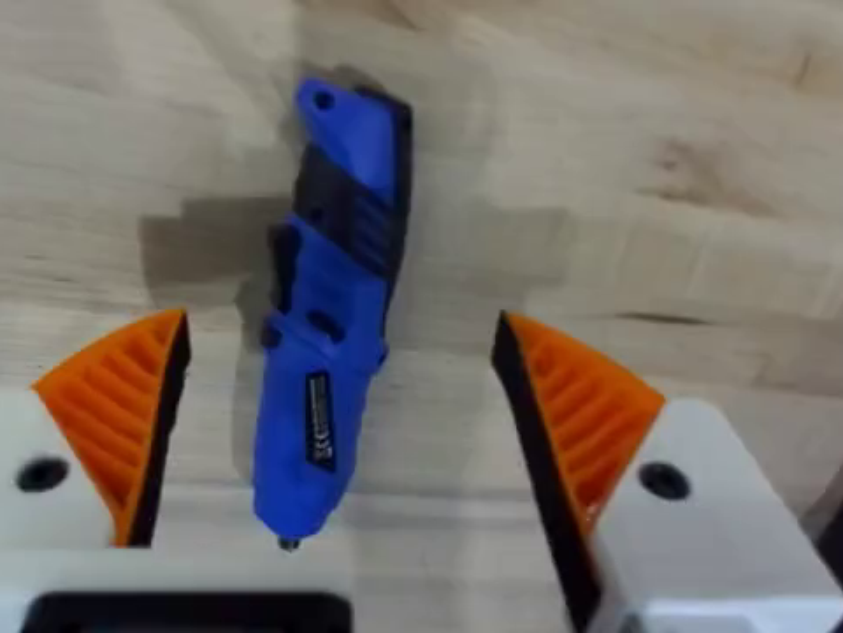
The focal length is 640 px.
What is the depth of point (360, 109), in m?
0.227
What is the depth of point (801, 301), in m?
0.350
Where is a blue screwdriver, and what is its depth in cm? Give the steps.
Position in the image: (339, 238)
Opposite edges: (273, 309), (384, 328)
Apparent size = sqrt((384 - 273)**2 + (328 - 309)**2) = 113 px
True size ~ 4.3 cm
Depth = focal length * true size / apparent size = 640 * 4.3 / 113 = 24.4 cm
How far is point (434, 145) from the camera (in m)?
0.277
